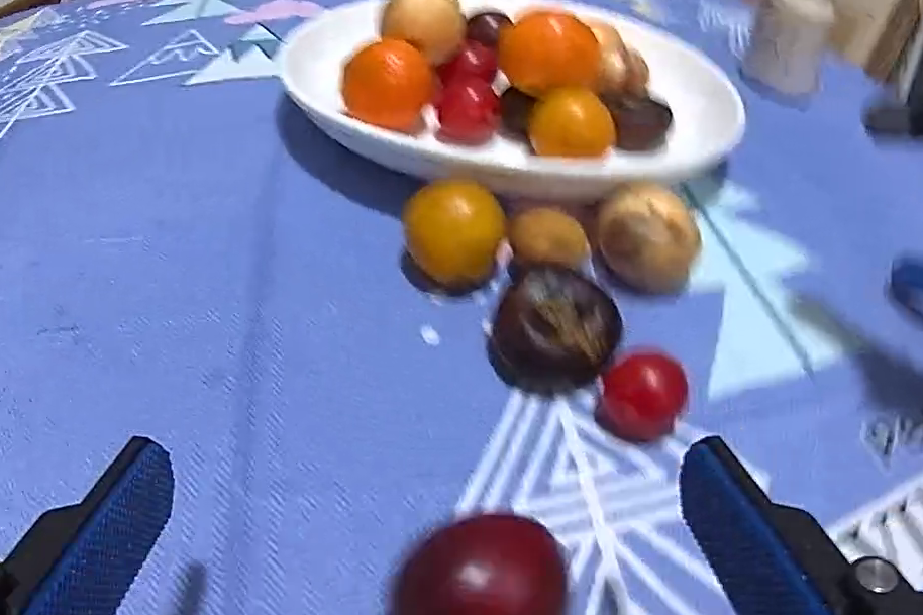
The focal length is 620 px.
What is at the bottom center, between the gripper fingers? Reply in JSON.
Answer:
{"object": "dark red round fruit"}
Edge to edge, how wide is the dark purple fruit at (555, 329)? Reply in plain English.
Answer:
Maybe 4.3 cm.
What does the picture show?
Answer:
A gripper reaches over a blue patterned tablecloth with several small round fruits on it and a white dish of more fruit behind them.
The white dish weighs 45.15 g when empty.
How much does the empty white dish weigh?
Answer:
45.15 g
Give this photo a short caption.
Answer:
Gripper above scattered fruit
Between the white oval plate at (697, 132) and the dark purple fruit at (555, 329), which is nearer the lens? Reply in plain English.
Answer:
The dark purple fruit, it seems.
